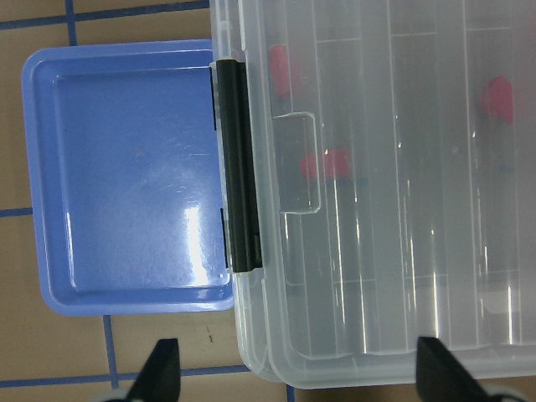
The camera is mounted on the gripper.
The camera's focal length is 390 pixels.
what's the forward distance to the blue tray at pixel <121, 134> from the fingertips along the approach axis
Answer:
0.353 metres
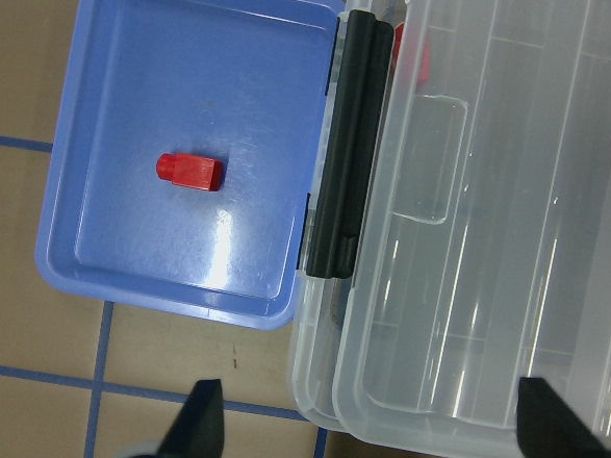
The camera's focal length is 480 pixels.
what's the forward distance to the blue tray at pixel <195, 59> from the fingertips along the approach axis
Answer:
0.349 metres
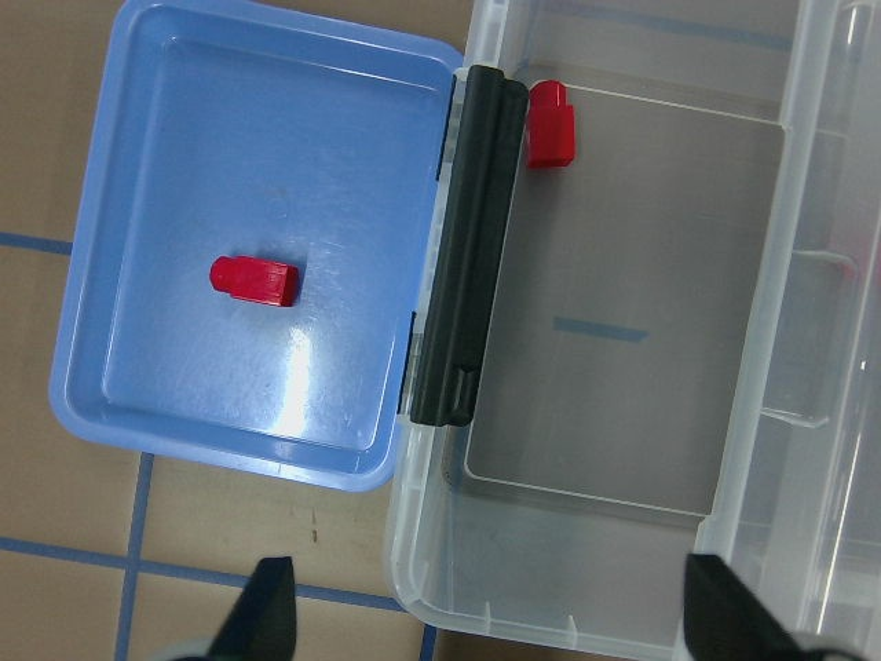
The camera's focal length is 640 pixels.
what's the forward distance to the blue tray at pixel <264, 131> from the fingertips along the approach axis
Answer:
0.346 metres
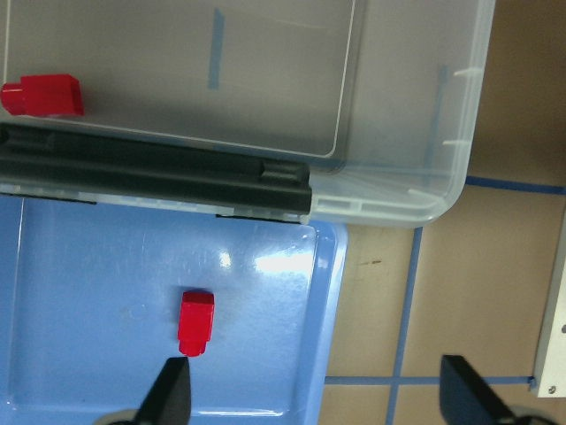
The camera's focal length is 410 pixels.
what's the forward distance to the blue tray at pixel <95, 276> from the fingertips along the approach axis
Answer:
0.234 metres
